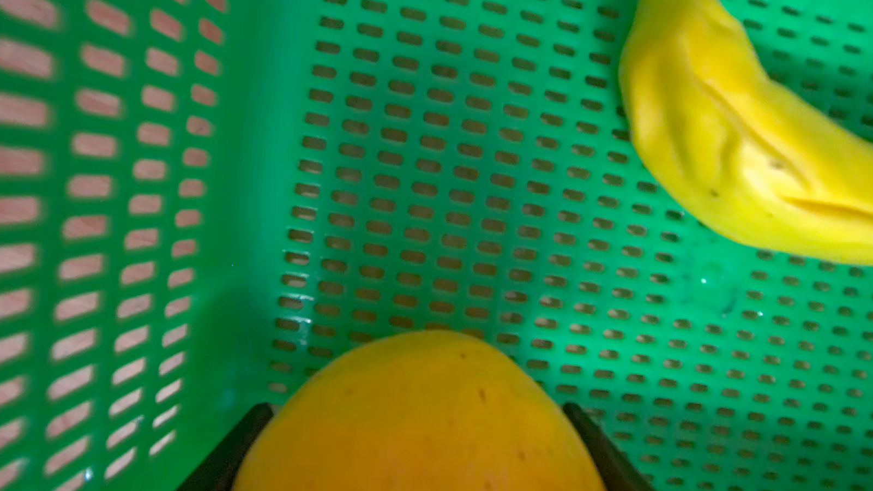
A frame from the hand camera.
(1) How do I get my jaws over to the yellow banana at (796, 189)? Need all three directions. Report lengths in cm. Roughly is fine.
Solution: right: 10, up: 5 and forward: 2
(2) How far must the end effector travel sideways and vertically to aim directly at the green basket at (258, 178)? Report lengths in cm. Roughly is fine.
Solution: left: 5 and up: 4
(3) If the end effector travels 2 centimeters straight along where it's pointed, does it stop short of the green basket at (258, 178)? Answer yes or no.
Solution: yes
